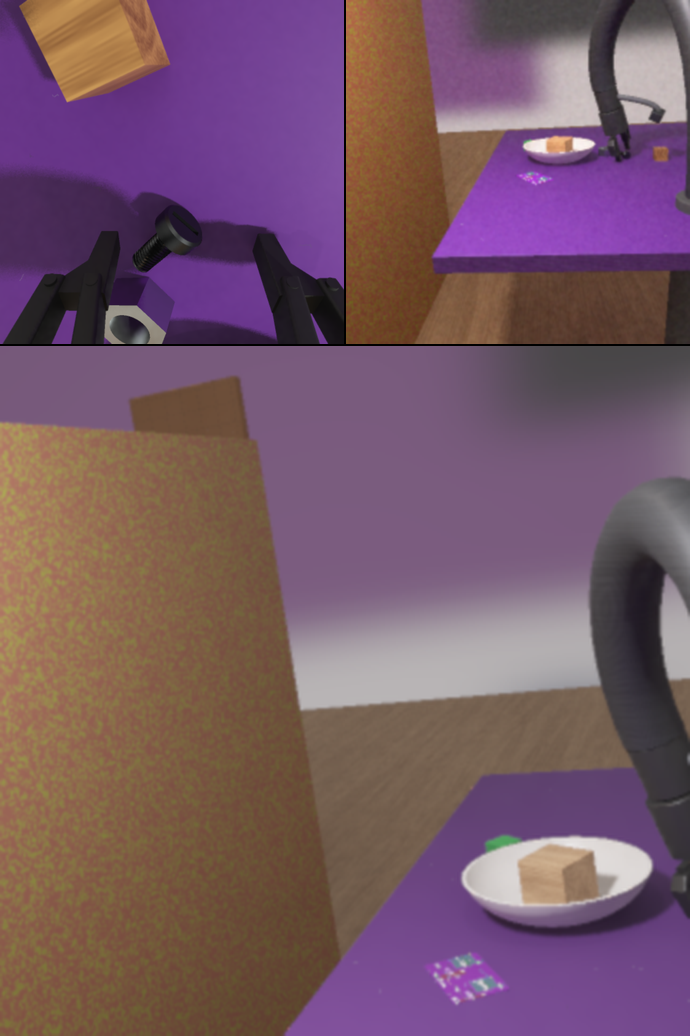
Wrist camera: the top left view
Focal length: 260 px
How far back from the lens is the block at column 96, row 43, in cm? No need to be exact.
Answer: The block at column 96, row 43 sits about 8cm away.
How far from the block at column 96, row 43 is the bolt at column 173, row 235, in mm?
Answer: Somewhere around 77mm.
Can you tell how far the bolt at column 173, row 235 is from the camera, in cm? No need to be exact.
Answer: It's roughly 11cm from the lens.
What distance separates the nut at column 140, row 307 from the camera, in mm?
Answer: It's 137mm away.
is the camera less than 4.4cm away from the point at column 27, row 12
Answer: Nope
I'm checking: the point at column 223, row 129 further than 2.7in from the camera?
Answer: Yep
